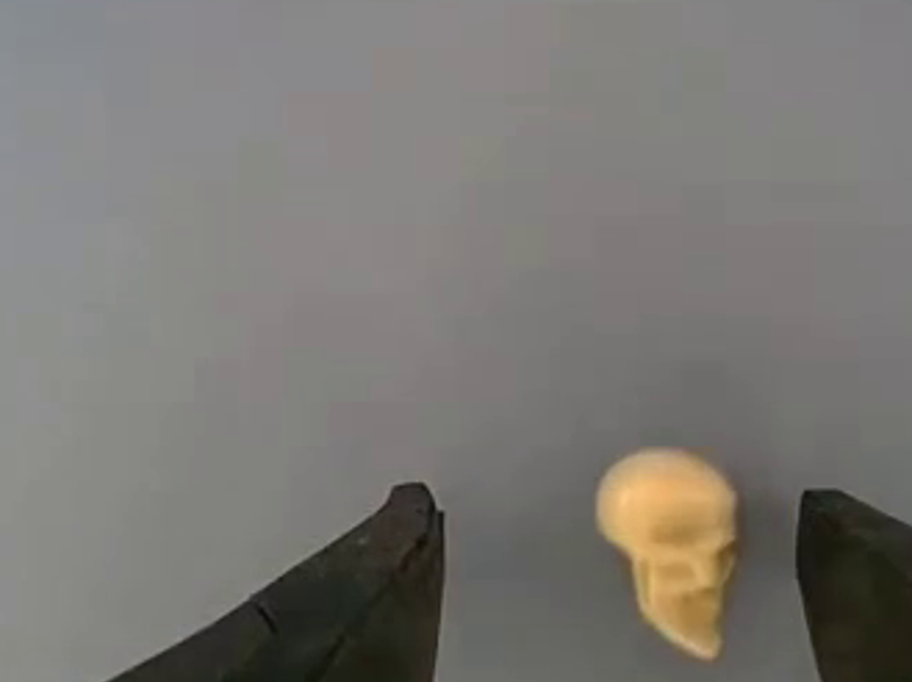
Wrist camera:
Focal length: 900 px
1. Would the cream skull located at (672, 544) go between two walls 3 centimetres apart?
a. No
b. Yes
b. Yes
2. What's the camera's distance to the cream skull located at (672, 544)?
a. 4.3 centimetres
b. 6.7 centimetres
c. 10.4 centimetres
d. 2.8 centimetres
c. 10.4 centimetres
3. Check the length of the cream skull located at (672, 544).
2.3 centimetres.
